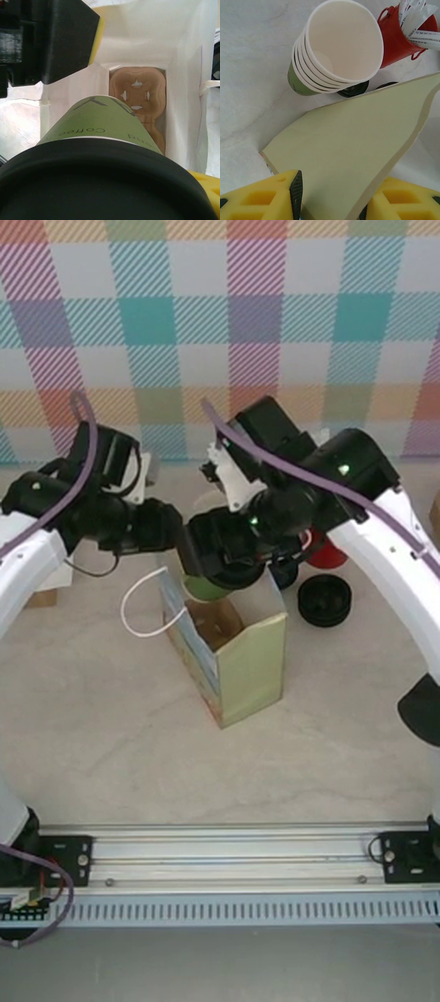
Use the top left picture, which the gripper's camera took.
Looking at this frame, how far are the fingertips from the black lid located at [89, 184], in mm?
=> About 39 mm.
